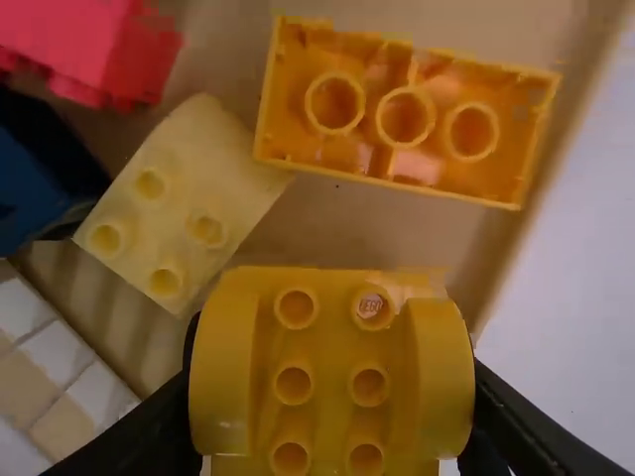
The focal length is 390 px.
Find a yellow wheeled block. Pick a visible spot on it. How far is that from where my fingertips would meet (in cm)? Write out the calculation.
Where the fingertips would meet: pixel (328, 382), depth ≈ 9.5 cm
Yellow wheeled block: pixel (327, 372), depth ≈ 8.0 cm
Forward = object depth - fingertip depth = 8.0 - 9.5 = -1.5 cm
Right of the fingertips ≈ 0.0 cm
Down from the fingertips ≈ -0.7 cm
Total distance = sqrt(forward^2 + right^2 + down^2) = sqrt((-1.5)^2 + 0.0^2 + (-0.7)^2) = 1.7 cm
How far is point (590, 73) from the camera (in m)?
0.11
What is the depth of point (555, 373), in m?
0.13
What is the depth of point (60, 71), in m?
0.07
